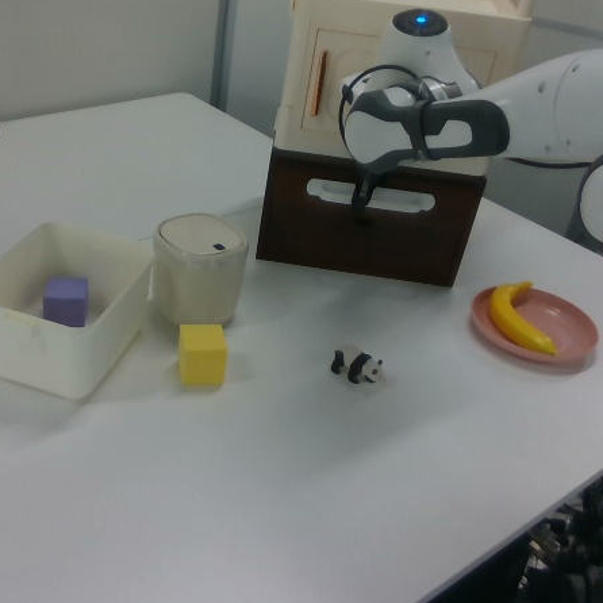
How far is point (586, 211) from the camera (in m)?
0.704
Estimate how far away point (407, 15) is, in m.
1.040
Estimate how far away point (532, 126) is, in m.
0.824
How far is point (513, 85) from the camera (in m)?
0.839
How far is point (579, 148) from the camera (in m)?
0.792
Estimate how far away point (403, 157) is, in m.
0.969
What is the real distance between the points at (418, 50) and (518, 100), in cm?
22.5
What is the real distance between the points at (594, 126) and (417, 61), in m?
0.317
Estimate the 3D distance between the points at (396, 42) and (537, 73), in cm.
24.2
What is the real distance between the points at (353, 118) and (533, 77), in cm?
23.7
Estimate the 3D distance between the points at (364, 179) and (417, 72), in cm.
21.7
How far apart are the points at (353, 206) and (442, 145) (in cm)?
41.6
